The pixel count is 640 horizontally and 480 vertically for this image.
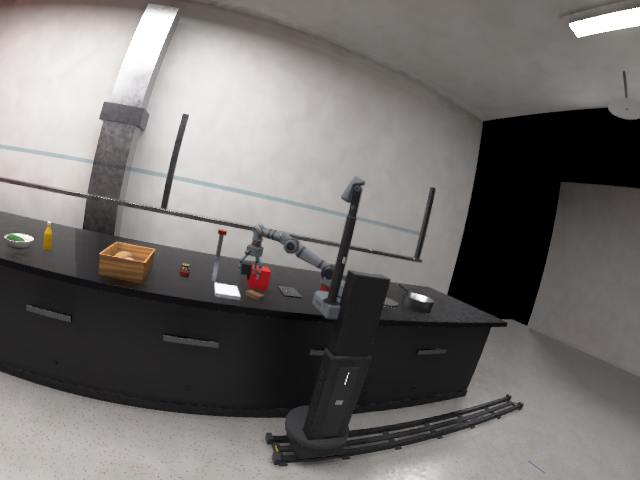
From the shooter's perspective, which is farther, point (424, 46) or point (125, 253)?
point (424, 46)

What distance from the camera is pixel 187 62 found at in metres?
3.116

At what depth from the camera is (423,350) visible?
248.7 centimetres

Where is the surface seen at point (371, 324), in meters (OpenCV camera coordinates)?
(0.283, 0.465, 1.656)

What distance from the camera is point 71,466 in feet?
3.250

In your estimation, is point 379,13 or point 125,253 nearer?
point 125,253

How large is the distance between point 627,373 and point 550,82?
6.075 metres

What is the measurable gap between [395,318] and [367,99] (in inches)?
121.58

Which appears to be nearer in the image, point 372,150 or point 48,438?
point 48,438

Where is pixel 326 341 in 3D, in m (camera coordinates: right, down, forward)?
(0.048, 0.743, 2.200)

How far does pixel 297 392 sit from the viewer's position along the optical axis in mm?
2192

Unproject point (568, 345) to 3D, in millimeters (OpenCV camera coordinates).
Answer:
(6009, 2551, 5552)

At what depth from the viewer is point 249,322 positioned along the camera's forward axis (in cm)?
196.9

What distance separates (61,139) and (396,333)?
4240 mm

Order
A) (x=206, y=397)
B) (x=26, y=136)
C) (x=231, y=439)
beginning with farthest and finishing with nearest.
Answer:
(x=26, y=136), (x=206, y=397), (x=231, y=439)

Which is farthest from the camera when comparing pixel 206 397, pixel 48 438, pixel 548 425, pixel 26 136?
pixel 26 136

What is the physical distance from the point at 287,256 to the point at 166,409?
8.165 feet

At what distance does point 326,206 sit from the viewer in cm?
406.5

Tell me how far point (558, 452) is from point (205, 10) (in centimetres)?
629.4

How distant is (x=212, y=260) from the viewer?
2.778 metres

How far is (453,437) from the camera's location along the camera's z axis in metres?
2.174

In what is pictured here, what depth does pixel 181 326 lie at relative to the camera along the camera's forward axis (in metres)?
1.810

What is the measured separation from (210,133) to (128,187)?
1.173m
